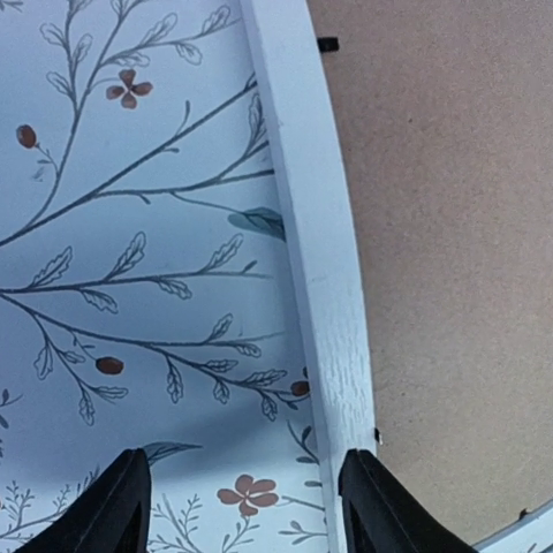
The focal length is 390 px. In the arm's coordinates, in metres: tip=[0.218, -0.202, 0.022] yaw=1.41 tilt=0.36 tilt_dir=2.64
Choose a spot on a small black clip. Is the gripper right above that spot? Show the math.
Small black clip: pixel (326, 43)
Where the gripper would land: (238, 432)
Gap right in the picture ≈ 0.025 m
Gap up in the picture ≈ 0.114 m
Picture right, in the arm's axes = (cos(yaw), sin(yaw)) = (cos(1.41), sin(1.41)) = (0.160, 0.987)
Picture up, in the arm's axes = (-sin(yaw), cos(yaw)) = (-0.987, 0.160)
Move = gap right × picture right + gap up × picture up = 0.025 × (0.160, 0.987) + 0.114 × (-0.987, 0.160) = (-0.109, 0.043) m
Target = tip + move = (0.218, -0.202) + (-0.109, 0.043) = (0.109, -0.159) m
Length of the move = √((-0.109)² + 0.043²) = 0.117 m
Lined up (within 0.02 m)? 0.117 ≥ 0.02, so no
